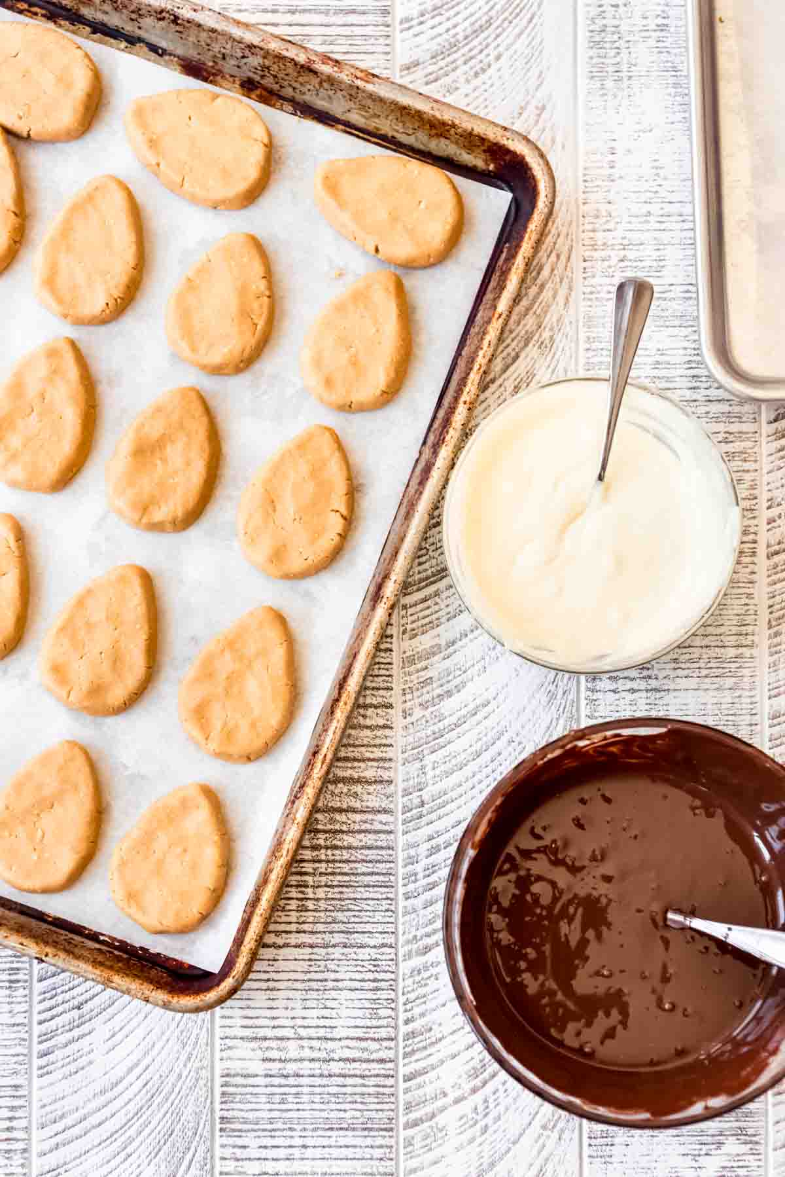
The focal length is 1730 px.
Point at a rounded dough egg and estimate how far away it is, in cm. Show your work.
Pixel: (241, 688)
Edges: (216, 757), (271, 609)
Apparent size = √((271 - 216)² + (757 - 609)²) = 158 px
Real size ≈ 6.8 cm
Distance from the camera = focal length · real size / apparent size = 1730 · 6.8 / 158 = 74.5 cm
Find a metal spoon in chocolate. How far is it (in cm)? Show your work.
Pixel: (623, 349)
Edges: (599, 480), (637, 278)
Apparent size = √((637 - 599)² + (480 - 278)²) = 206 px
Real size ≈ 7.8 cm
Distance from the camera = focal length · real size / apparent size = 1730 · 7.8 / 206 = 65.5 cm
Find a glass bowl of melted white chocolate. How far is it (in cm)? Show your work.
Pixel: (590, 529)
Edges: (446, 511), (738, 544)
Apparent size = √((738 - 446)² + (544 - 511)²) = 294 px
Real size ≈ 12.3 cm
Distance from the camera = focal length · real size / apparent size = 1730 · 12.3 / 294 = 72.4 cm
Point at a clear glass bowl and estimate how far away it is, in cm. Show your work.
Pixel: (666, 436)
Edges: (487, 631), (695, 417)
Apparent size = √((695 - 487)² + (631 - 417)²) = 298 px
Real size ≈ 12.5 cm
Distance from the camera = focal length · real size / apparent size = 1730 · 12.5 / 298 = 72.6 cm
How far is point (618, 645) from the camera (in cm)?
72.7
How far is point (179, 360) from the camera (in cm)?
75.6
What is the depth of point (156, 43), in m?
0.751
